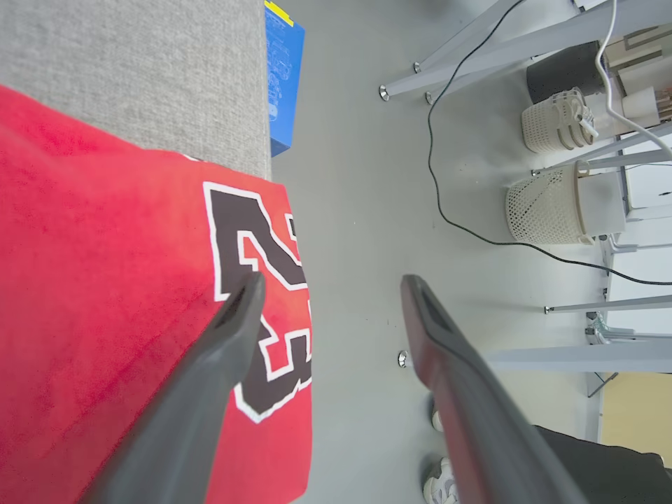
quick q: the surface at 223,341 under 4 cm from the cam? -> No.
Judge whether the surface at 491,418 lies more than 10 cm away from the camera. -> No.
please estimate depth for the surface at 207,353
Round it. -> Its depth is about 7 cm.
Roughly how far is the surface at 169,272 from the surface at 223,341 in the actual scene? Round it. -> Looks like 8 cm.
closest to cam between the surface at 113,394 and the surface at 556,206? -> That would be the surface at 113,394.
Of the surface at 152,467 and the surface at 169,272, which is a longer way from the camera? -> The surface at 169,272 is the farther one.
